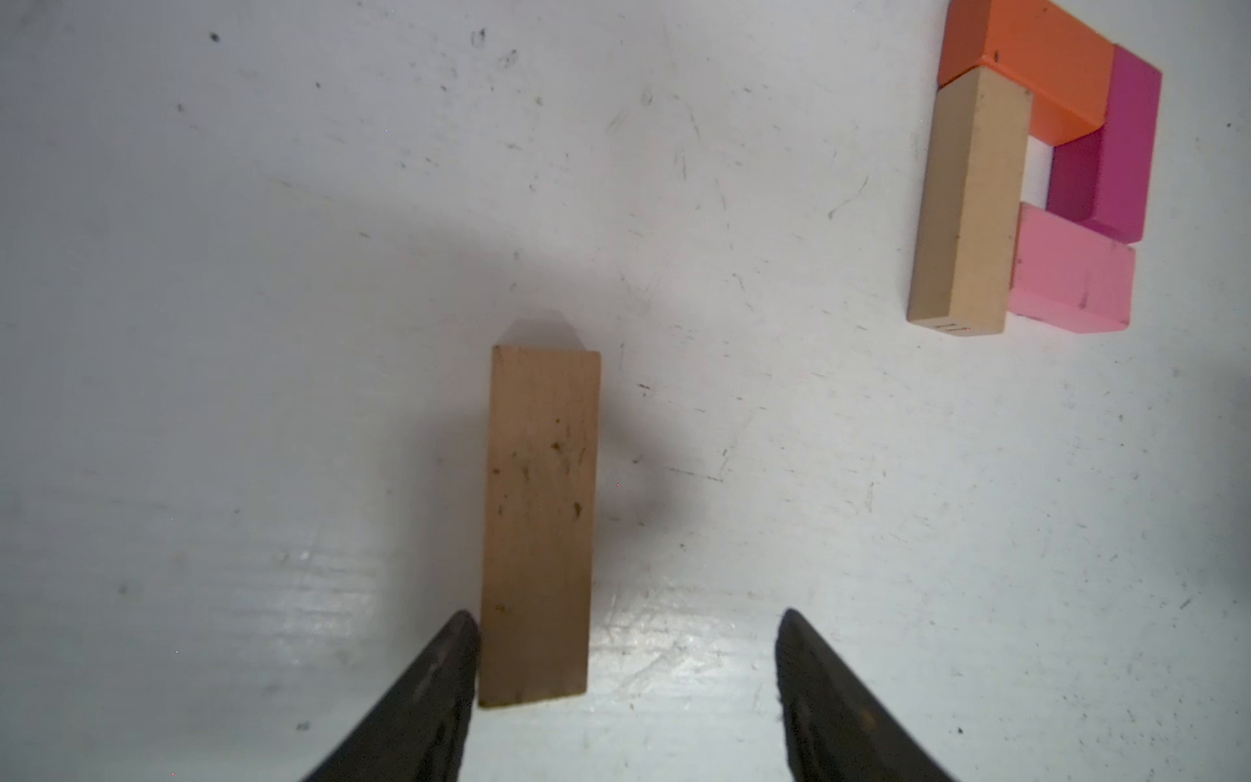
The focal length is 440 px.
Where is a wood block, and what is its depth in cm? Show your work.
Position in the image: (545, 384)
Opposite edges: (532, 700), (547, 350)
Apparent span = sqrt((547 - 532)**2 + (700 - 350)**2) = 350 px
True span ~ 7.3 cm
Depth = focal length * true span / apparent span = 440 * 7.3 / 350 = 9.2 cm
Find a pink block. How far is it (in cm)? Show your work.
Position in the image: (1101, 167)
Opposite edges: (1093, 229), (1117, 45)
Apparent span = sqrt((1117 - 1093)**2 + (229 - 45)**2) = 186 px
True span ~ 6.1 cm
Depth = focal length * true span / apparent span = 440 * 6.1 / 186 = 14.4 cm
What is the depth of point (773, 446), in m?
0.13
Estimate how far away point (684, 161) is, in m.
0.12
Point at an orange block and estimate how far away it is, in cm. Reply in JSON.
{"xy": [1027, 39], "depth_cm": 14.0}
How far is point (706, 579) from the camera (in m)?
0.13
